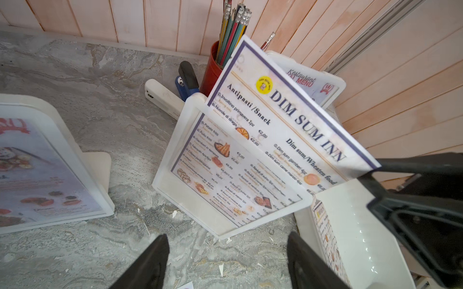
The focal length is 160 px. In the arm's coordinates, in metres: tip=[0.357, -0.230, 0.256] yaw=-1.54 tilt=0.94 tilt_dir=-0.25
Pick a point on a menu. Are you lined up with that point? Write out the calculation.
Menu: pixel (275, 130)
Spot straight below the gripper: (181, 230)
Offset right in the picture: about 0.047 m
Offset up in the picture: about 0.080 m
Picture right, in the arm's axes = (cos(yaw), sin(yaw)) = (cos(-1.54), sin(-1.54)) = (0.031, -1.000)
Picture up, in the arm's axes = (-sin(yaw), cos(yaw)) = (1.000, 0.031)
Move = offset right * picture right + offset up * picture up = 0.047 * (0.031, -1.000) + 0.080 * (1.000, 0.031) = (0.081, -0.045) m
Target = tip + move = (0.357, -0.230) + (0.081, -0.045) = (0.438, -0.275) m
Length of the move = sqrt(0.081^2 + (-0.045)^2) = 0.093 m
Lined up (within 0.02 m)? 0.093 >= 0.02, so no
